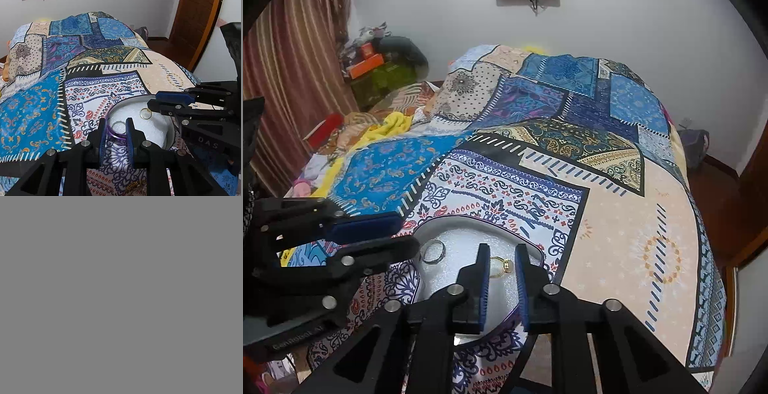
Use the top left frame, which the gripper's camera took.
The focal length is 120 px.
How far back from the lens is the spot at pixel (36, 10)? about 721 millimeters
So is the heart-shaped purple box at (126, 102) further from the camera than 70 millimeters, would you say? yes
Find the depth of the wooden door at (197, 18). about 1139 millimeters
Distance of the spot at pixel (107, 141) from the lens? about 161 millimeters
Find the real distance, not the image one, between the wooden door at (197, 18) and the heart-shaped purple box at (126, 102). about 1922 millimeters
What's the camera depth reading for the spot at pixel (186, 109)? about 107 millimeters
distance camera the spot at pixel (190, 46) about 1459 millimeters
